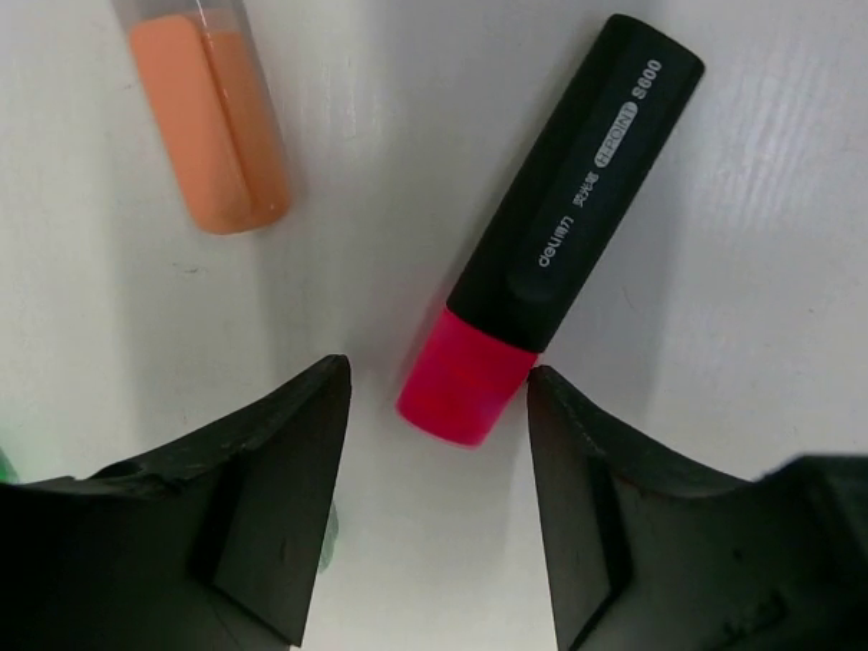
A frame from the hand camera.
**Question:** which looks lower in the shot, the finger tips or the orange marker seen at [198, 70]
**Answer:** The finger tips.

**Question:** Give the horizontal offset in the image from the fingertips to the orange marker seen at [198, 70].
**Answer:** 0.047 meters to the left.

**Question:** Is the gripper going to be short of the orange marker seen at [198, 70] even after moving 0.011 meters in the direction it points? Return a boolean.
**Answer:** True

